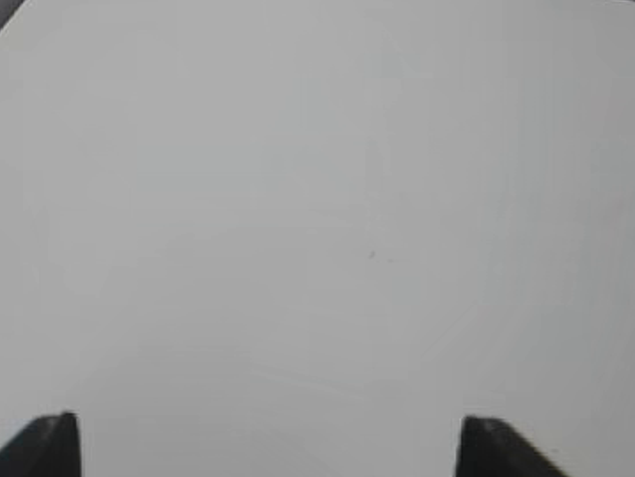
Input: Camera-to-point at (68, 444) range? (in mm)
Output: Close to 107 millimeters.
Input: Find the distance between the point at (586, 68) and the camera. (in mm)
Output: Approximately 587 millimeters.
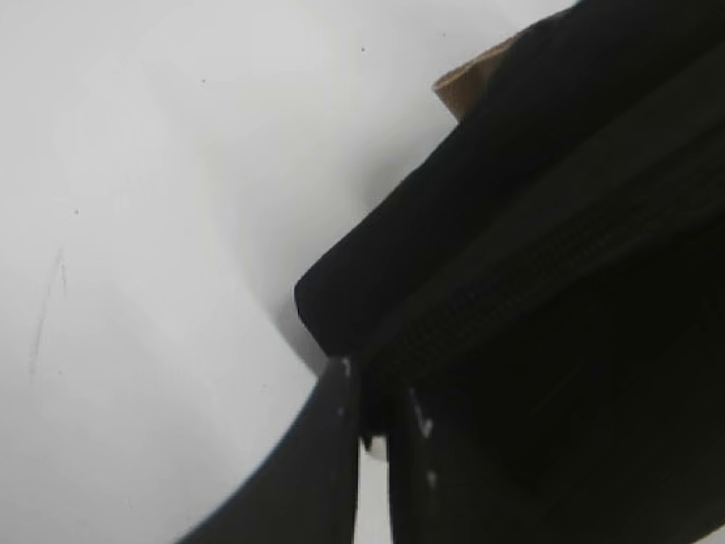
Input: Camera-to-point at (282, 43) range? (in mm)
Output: Close to 334 millimeters.
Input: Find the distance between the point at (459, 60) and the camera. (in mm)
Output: Approximately 360 millimeters.
